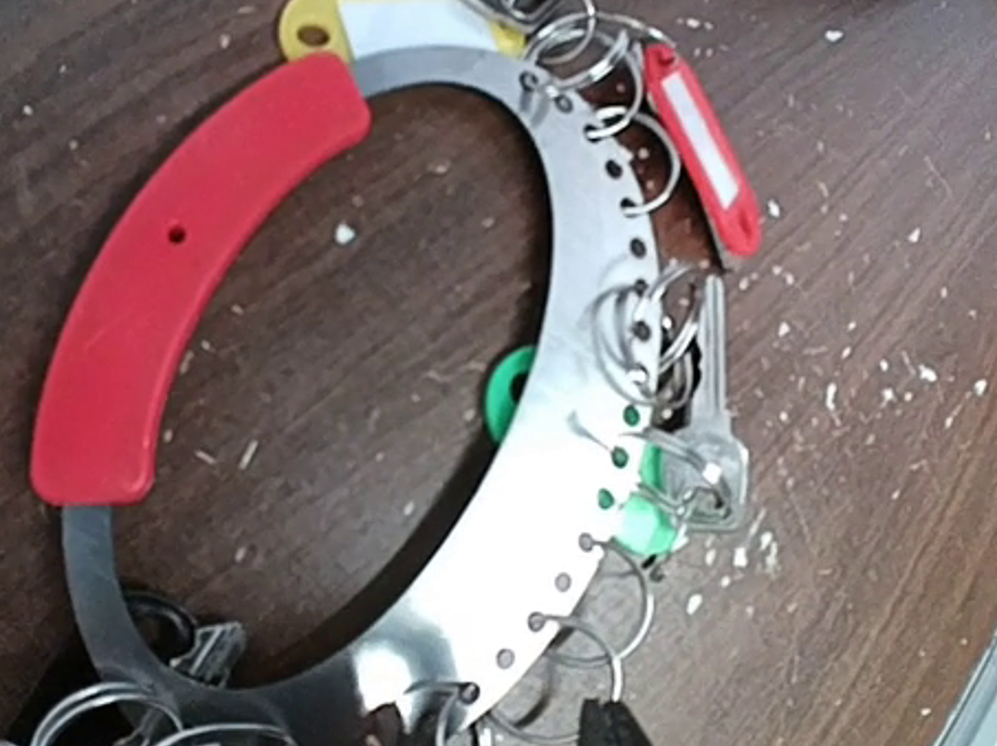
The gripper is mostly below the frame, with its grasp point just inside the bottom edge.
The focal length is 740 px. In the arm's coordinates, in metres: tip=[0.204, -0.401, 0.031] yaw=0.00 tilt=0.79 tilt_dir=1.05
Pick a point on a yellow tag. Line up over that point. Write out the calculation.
Yellow tag: pixel (353, 20)
Where the gripper would land: (453, 703)
Error right in the picture ≈ -0.022 m
Error up in the picture ≈ 0.116 m
Picture right, in the arm's axes = (cos(yaw), sin(yaw)) = (cos(0.00), sin(0.00)) = (1.000, 0.000)
Picture up, in the arm's axes = (-sin(yaw), cos(yaw)) = (0.000, 1.000)
Move = error right * picture right + error up * picture up = -0.022 * (1.000, 0.000) + 0.116 * (0.000, 1.000) = (-0.022, 0.116) m
New position = tip + move = (0.204, -0.401) + (-0.022, 0.116) = (0.182, -0.285) m
Length of the move = sqrt((-0.022)^2 + 0.116^2) = 0.118 m
Lined up before moving (within 0.02 m)? 0.118 >= 0.02, so no
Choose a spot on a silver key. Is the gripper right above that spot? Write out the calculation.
Silver key: pixel (705, 478)
Where the gripper would land: (453, 703)
Error right in the picture ≈ 0.053 m
Error up in the picture ≈ 0.037 m
Picture right, in the arm's axes = (cos(yaw), sin(yaw)) = (cos(0.00), sin(0.00)) = (1.000, 0.000)
Picture up, in the arm's axes = (-sin(yaw), cos(yaw)) = (0.000, 1.000)
Move = error right * picture right + error up * picture up = 0.053 * (1.000, 0.000) + 0.037 * (0.000, 1.000) = (0.053, 0.037) m
New position = tip + move = (0.204, -0.401) + (0.053, 0.037) = (0.257, -0.364) m
Length of the move = sqrt(0.053^2 + 0.037^2) = 0.065 m
Lined up (within 0.02 m)? 0.065 >= 0.02, so no
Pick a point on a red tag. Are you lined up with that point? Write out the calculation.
Red tag: pixel (676, 93)
Where the gripper would land: (453, 703)
Error right in the picture ≈ 0.045 m
Error up in the picture ≈ 0.115 m
Picture right, in the arm's axes = (cos(yaw), sin(yaw)) = (cos(0.00), sin(0.00)) = (1.000, 0.000)
Picture up, in the arm's axes = (-sin(yaw), cos(yaw)) = (0.000, 1.000)
Move = error right * picture right + error up * picture up = 0.045 * (1.000, 0.000) + 0.115 * (0.000, 1.000) = (0.045, 0.115) m
New position = tip + move = (0.204, -0.401) + (0.045, 0.115) = (0.249, -0.286) m
Length of the move = sqrt(0.045^2 + 0.115^2) = 0.123 m
Lined up (within 0.02 m)? 0.123 >= 0.02, so no
